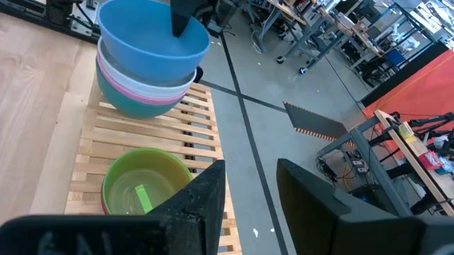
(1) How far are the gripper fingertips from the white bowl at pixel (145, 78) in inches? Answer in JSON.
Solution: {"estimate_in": 9.6}
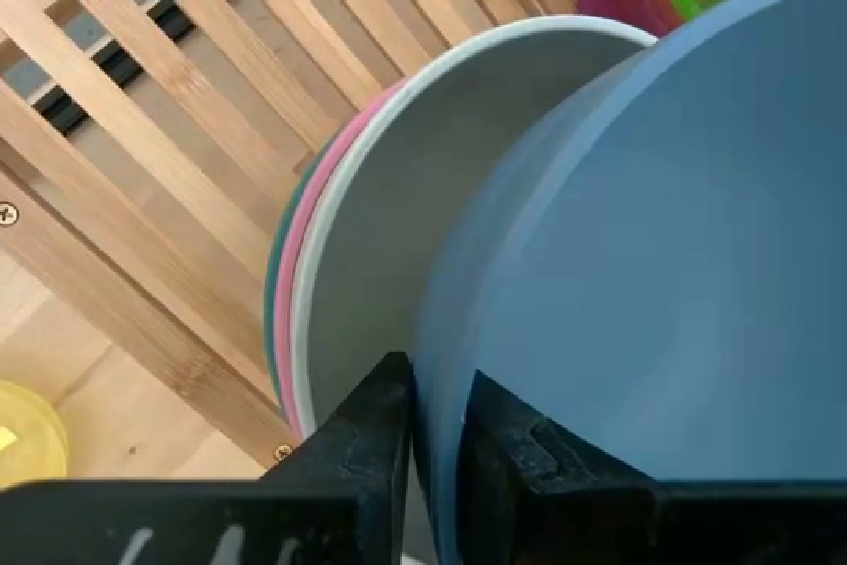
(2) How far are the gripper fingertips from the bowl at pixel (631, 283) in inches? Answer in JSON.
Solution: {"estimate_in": 2.6}
